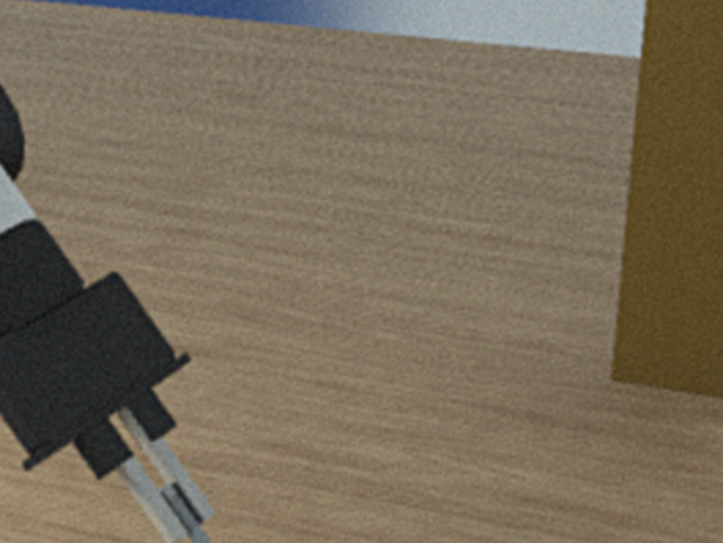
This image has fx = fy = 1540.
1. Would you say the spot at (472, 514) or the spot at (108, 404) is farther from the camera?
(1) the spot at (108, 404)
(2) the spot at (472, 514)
2
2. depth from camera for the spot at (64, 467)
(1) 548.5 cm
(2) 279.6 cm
2
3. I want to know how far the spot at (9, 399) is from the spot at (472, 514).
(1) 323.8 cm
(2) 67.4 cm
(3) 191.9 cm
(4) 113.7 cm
3
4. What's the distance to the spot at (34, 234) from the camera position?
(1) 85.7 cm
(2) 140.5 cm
1
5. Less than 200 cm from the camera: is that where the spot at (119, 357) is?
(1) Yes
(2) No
1
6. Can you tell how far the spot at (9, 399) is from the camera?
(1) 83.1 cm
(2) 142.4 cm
1
